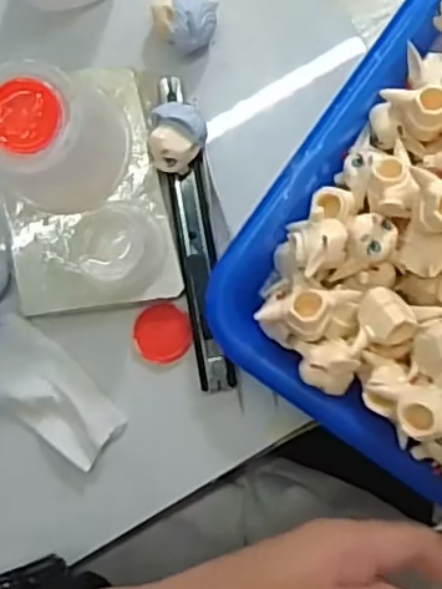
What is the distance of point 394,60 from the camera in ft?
0.915

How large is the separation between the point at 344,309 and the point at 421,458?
63mm

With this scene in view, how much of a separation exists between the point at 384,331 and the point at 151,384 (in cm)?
10.4

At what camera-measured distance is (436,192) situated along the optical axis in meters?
0.245

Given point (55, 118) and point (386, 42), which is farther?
point (386, 42)

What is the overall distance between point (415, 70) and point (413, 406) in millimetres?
133

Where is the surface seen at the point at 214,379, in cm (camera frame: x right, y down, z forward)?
(-0.3, 3.5, 30.0)

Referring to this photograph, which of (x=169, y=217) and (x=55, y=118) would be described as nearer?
(x=55, y=118)

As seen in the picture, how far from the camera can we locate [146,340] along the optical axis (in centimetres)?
30.5

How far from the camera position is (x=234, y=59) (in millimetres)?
303

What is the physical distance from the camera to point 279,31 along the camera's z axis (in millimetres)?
303

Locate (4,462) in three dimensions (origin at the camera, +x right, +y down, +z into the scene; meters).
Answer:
(-0.093, 0.072, 0.305)

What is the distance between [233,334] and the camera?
28.1 cm

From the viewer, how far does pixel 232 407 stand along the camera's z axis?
309 millimetres

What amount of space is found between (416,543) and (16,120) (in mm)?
211

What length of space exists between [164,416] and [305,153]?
0.417 feet

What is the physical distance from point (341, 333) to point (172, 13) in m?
0.148

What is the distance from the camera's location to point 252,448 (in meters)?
0.310

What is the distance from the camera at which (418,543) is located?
0.895 ft

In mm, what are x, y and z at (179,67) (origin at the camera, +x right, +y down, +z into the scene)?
(-18, -100, 302)
